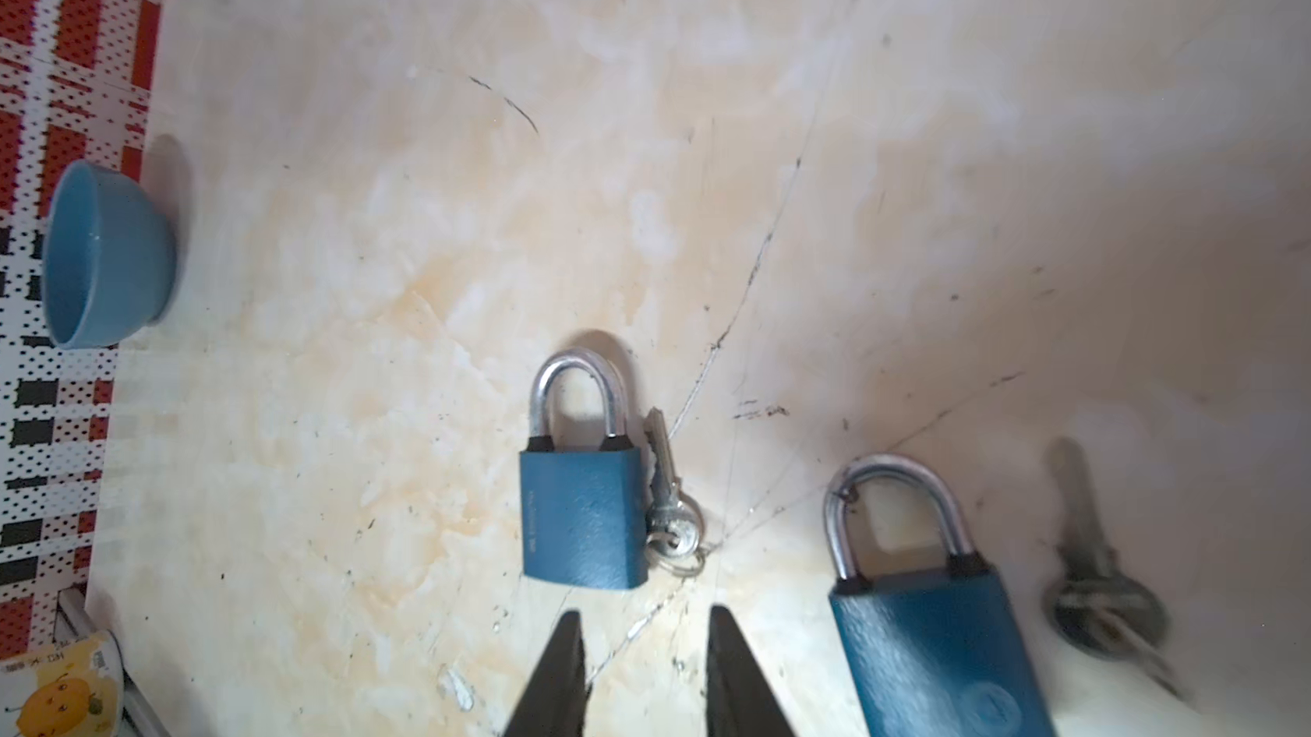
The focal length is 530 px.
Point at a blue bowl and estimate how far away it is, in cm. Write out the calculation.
Location: (110, 242)
Edge pixels: (105, 346), (113, 171)
Apparent span = √((113 - 105)² + (346 - 171)²) = 175 px
Actual span ≈ 10.6 cm
Depth = focal length × actual span / apparent span = 530 × 10.6 / 175 = 32.1 cm
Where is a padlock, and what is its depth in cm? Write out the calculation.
Location: (941, 671)
Edge pixels: (842, 643), (1005, 591)
Apparent span = √((1005 - 842)² + (643 - 591)²) = 171 px
Actual span ≈ 3.7 cm
Depth = focal length × actual span / apparent span = 530 × 3.7 / 171 = 11.5 cm
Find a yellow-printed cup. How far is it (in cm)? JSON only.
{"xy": [43, 703], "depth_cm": 34.3}
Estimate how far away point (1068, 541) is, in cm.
11.5
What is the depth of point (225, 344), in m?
0.319
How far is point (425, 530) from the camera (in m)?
0.221
